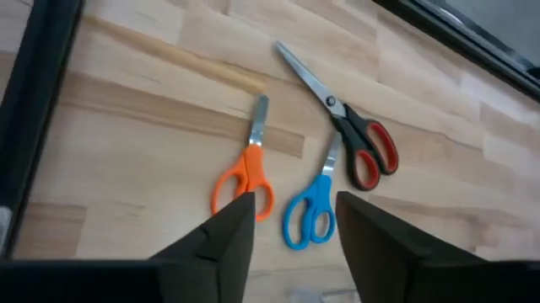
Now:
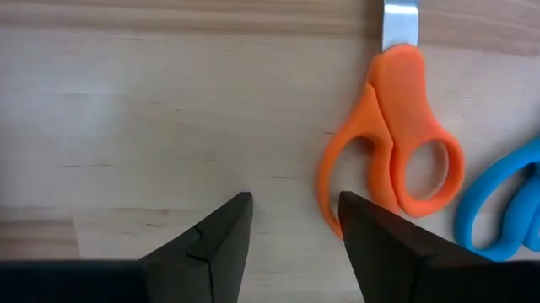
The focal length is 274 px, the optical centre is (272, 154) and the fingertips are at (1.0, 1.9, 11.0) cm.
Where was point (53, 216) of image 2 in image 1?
[76, 204]
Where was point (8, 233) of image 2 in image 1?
[41, 211]
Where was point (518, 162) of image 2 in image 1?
[301, 197]
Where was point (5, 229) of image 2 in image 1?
[41, 208]
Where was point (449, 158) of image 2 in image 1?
[270, 193]
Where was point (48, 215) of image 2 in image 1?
[73, 202]
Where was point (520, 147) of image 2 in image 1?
[303, 192]
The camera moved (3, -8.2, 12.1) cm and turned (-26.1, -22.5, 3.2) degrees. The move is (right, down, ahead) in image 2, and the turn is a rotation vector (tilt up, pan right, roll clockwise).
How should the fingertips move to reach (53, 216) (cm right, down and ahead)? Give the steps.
In image 1: (76, 204)
Lens distortion: small
Corrected for the turn = (76, 204) rotated by (26.1, 22.5, -3.2) degrees = (207, 84)
Disparity in x = 207 - 53 = 154 px
Pixels from centre = 207 - 272 = -65 px
Depth = (focal length · move right - pixels from centre · move ahead) / disparity = (274 · 3 - (-65) · 12.1) / 154 = (822 - (-786.5)) / 154 = 1608.5 / 154 = 10.4 cm
Right of the camera = (x - centre x) · depth / focal length = (53 - 272) · 10.4 / 274 = -8.3 cm
Down from the camera = (y - centre y) · depth / focal length = (216 - 154) · 10.4 / 274 = 2.4 cm
From the fingertips = (right, down, depth) - fingertips = (-8.3, 2.4, 10.4) - (1.0, 1.9, 11.0) = (-9.3, 0.5, -0.6) cm
Is that point where the fingertips would close? no
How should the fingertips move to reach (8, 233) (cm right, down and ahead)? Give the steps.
In image 1: (41, 211)
Lens distortion: small
Corrected for the turn = (41, 211) rotated by (26.1, 22.5, -3.2) degrees = (185, 92)
Disparity in x = 185 - 8 = 177 px
Pixels from centre = 185 - 272 = -87 px
Depth = (focal length · move right - pixels from centre · move ahead) / disparity = (274 · 3 - (-87) · 12.1) / 177 = (822 - (-1052.7)) / 177 = 1874.7 / 177 = 10.6 cm
Right of the camera = (x - centre x) · depth / focal length = (8 - 272) · 10.6 / 274 = -10.2 cm
Down from the camera = (y - centre y) · depth / focal length = (233 - 154) · 10.6 / 274 = 3.1 cm
From the fingertips = (right, down, depth) - fingertips = (-10.2, 3.1, 10.6) - (1.0, 1.9, 11.0) = (-11.2, 1.2, -0.4) cm
Is that point where the fingertips would close? no
